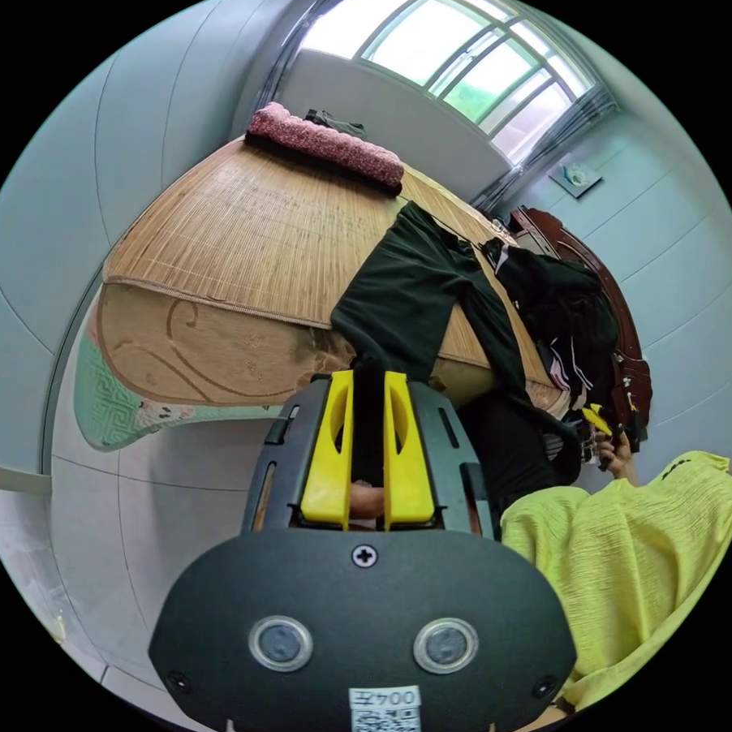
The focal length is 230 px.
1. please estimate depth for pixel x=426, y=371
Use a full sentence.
From the viewpoint of this photo, pixel x=426, y=371 is 42.5 centimetres away.
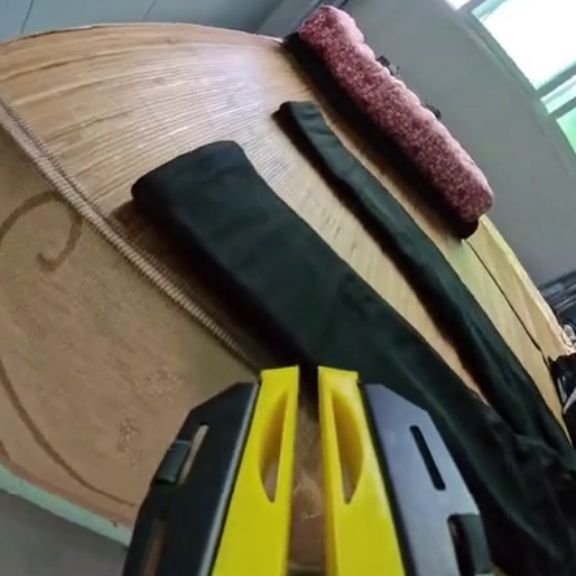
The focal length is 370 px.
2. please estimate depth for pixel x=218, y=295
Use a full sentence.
From the viewpoint of this photo, pixel x=218, y=295 is 23.2 centimetres away.
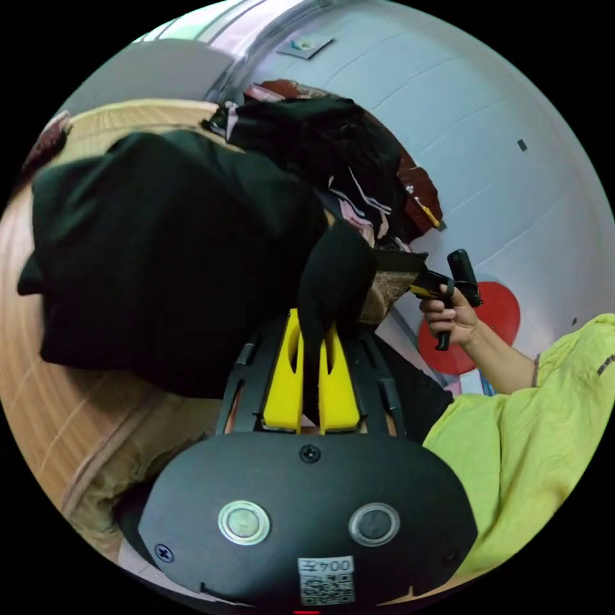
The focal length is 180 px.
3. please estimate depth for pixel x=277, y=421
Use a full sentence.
From the viewpoint of this photo, pixel x=277, y=421 is 6.1 centimetres away.
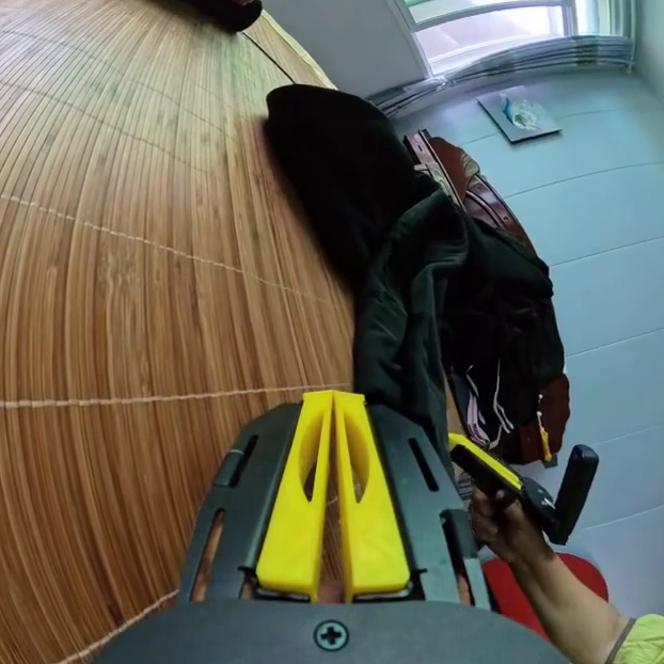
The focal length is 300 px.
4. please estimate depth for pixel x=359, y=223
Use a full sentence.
From the viewpoint of this photo, pixel x=359, y=223 is 55.4 centimetres away.
